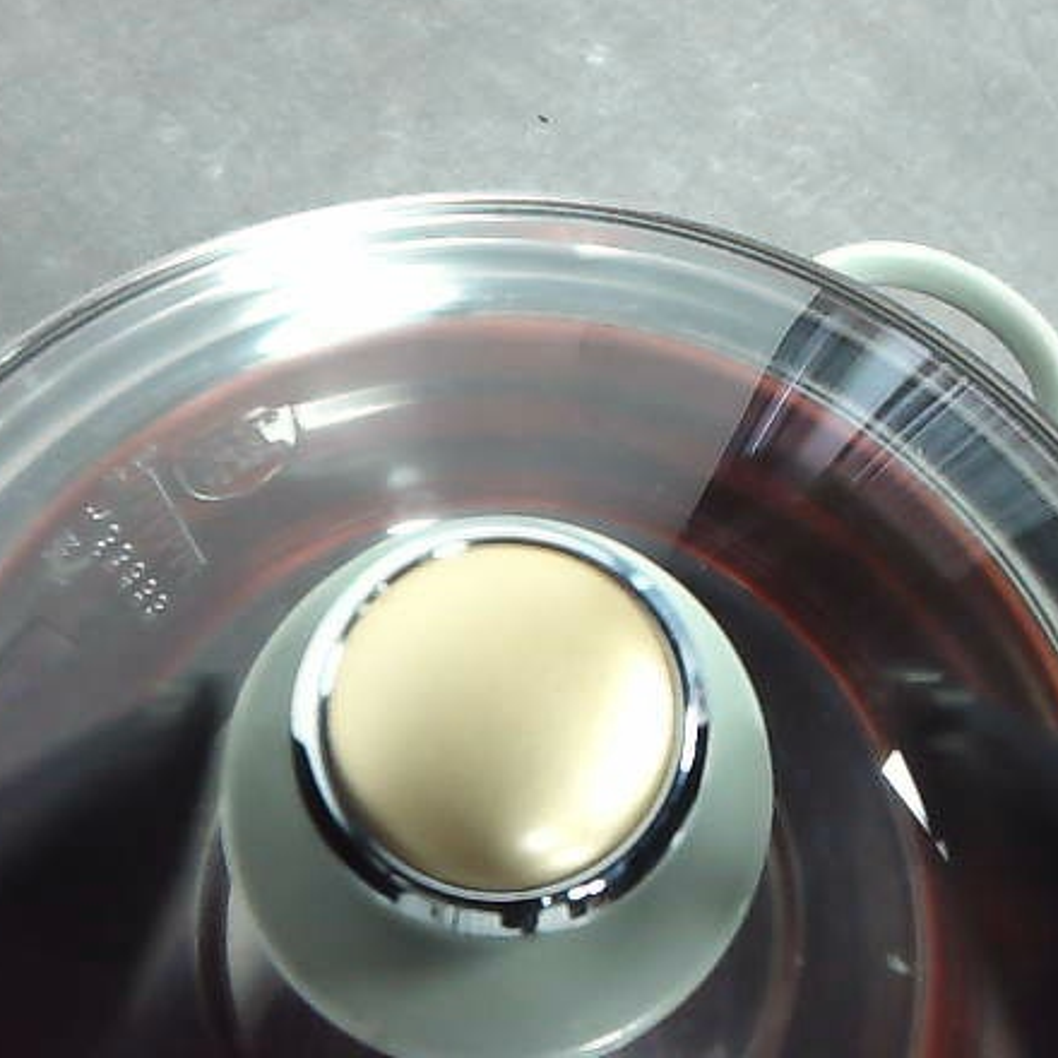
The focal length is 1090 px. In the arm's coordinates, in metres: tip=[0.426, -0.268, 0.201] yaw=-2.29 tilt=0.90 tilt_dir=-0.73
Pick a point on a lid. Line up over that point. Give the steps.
Lid: pixel (602, 390)
Where the gripper would land: (558, 702)
Offset right in the image ≈ 0.011 m
Offset up in the image ≈ 0.091 m
Image right, in the arm's axes = (cos(yaw), sin(yaw)) = (cos(-2.29), sin(-2.29)) = (-0.659, -0.752)
Image up, in the arm's axes = (-sin(yaw), cos(yaw)) = (0.752, -0.659)
Move = offset right × image right + offset up × image up = 0.011 × (-0.659, -0.752) + 0.091 × (0.752, -0.659) = (0.061, -0.068) m
Goal = tip + move = (0.426, -0.268) + (0.061, -0.068) = (0.487, -0.336) m
Distance to move = √(0.061² + (-0.068)²) = 0.091 m
Lined up before the move (within 0.02 m)? 0.091 ≥ 0.02, so no
